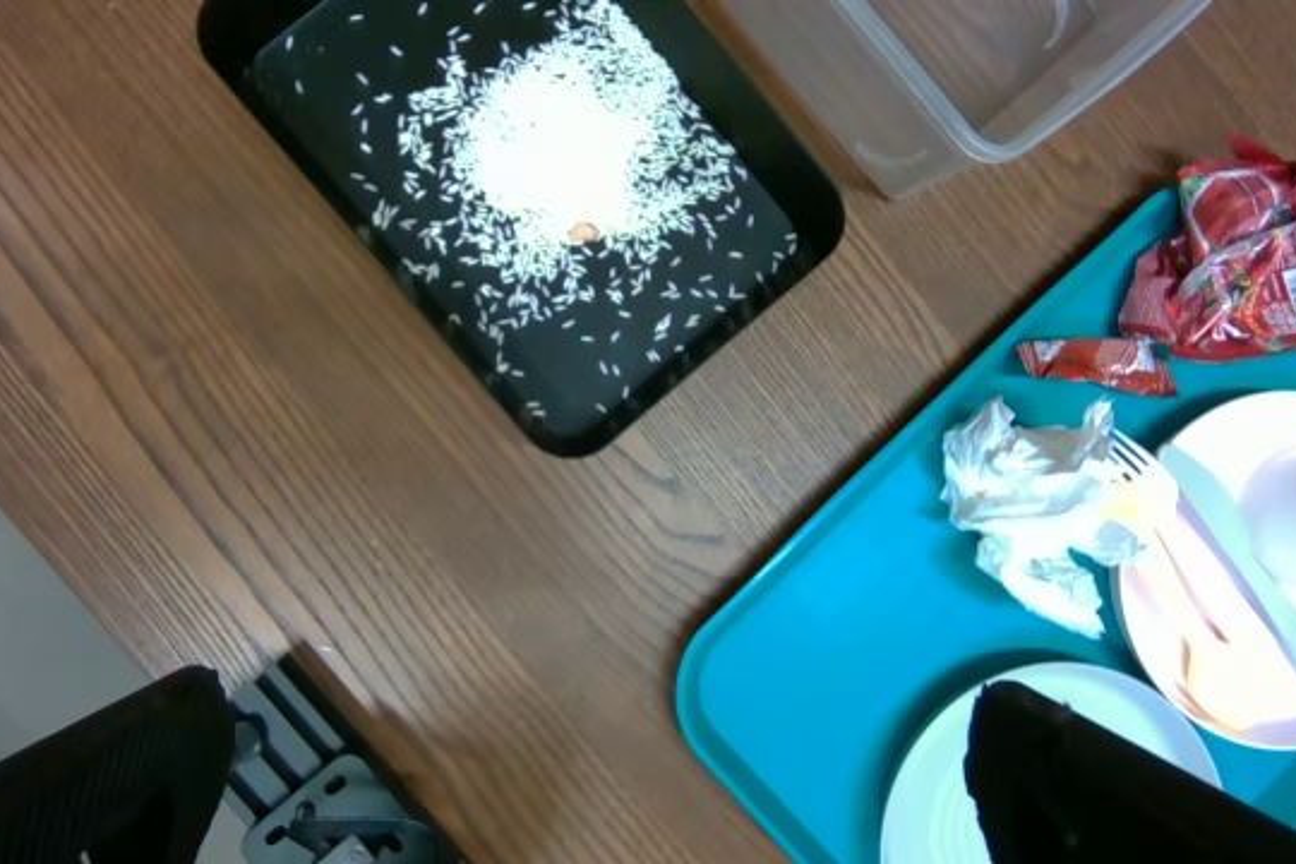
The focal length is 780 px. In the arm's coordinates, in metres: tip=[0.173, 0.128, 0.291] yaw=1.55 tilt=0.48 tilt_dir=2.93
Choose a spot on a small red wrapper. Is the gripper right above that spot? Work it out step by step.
Small red wrapper: pixel (1119, 363)
Where the gripper would land: (542, 509)
Offset right in the image ≈ 0.289 m
Offset up in the image ≈ 0.076 m
Image right, in the arm's axes = (cos(yaw), sin(yaw)) = (cos(1.55), sin(1.55)) = (0.021, 1.000)
Image up, in the arm's axes = (-sin(yaw), cos(yaw)) = (-1.000, 0.021)
Move = offset right × image right + offset up × image up = 0.289 × (0.021, 1.000) + 0.076 × (-1.000, 0.021) = (-0.070, 0.291) m
Target = tip + move = (0.173, 0.128) + (-0.070, 0.291) = (0.103, 0.419) m
Distance to move = √((-0.070)² + 0.291²) = 0.299 m
Lined up (within 0.02 m)? 0.299 ≥ 0.02, so no
